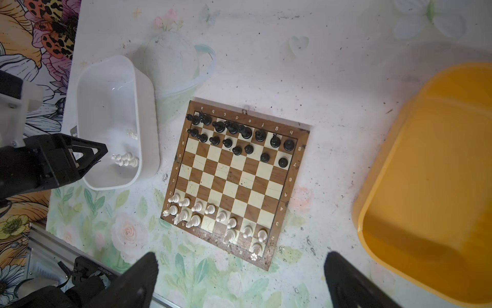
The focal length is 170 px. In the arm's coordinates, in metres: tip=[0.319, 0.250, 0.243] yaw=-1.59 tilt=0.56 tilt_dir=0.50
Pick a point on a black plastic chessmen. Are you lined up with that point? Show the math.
Black plastic chessmen: pixel (282, 162)
Going straight down, the gripper lands at: (276, 195)
Offset right in the picture ≈ 0.011 m
Offset up in the picture ≈ 0.053 m
Picture right, in the arm's axes = (cos(yaw), sin(yaw)) = (cos(-1.59), sin(-1.59)) = (-0.019, -1.000)
Picture up, in the arm's axes = (-sin(yaw), cos(yaw)) = (1.000, -0.019)
Move = offset right * picture right + offset up * picture up = 0.011 * (-0.019, -1.000) + 0.053 * (1.000, -0.019) = (0.053, -0.012) m
Goal = tip + move = (0.319, 0.250) + (0.053, -0.012) = (0.372, 0.238) m
Length of the move = sqrt(0.053^2 + (-0.012)^2) = 0.054 m
Lined up (within 0.02 m)? 0.054 >= 0.02, so no
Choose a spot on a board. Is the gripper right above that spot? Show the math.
Board: pixel (248, 187)
Going straight down, the gripper lands at: (276, 195)
Offset right in the picture ≈ -0.049 m
Offset up in the picture ≈ 0.010 m
Picture right, in the arm's axes = (cos(yaw), sin(yaw)) = (cos(-1.59), sin(-1.59)) = (-0.019, -1.000)
Picture up, in the arm's axes = (-sin(yaw), cos(yaw)) = (1.000, -0.019)
Move = offset right * picture right + offset up * picture up = -0.049 * (-0.019, -1.000) + 0.010 * (1.000, -0.019) = (0.011, 0.049) m
Goal = tip + move = (0.319, 0.250) + (0.011, 0.049) = (0.330, 0.299) m
Length of the move = sqrt(0.011^2 + 0.049^2) = 0.050 m
Lined up (within 0.02 m)? 0.050 >= 0.02, so no
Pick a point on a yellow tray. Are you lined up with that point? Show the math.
Yellow tray: pixel (422, 209)
Going straight down, the gripper lands at: (276, 195)
Offset right in the picture ≈ 0.211 m
Offset up in the picture ≈ -0.011 m
Picture right, in the arm's axes = (cos(yaw), sin(yaw)) = (cos(-1.59), sin(-1.59)) = (-0.019, -1.000)
Picture up, in the arm's axes = (-sin(yaw), cos(yaw)) = (1.000, -0.019)
Move = offset right * picture right + offset up * picture up = 0.211 * (-0.019, -1.000) + (-0.011) * (1.000, -0.019) = (-0.015, -0.211) m
Goal = tip + move = (0.319, 0.250) + (-0.015, -0.211) = (0.304, 0.039) m
Length of the move = sqrt((-0.015)^2 + (-0.211)^2) = 0.212 m
Lined up (within 0.02 m)? 0.212 >= 0.02, so no
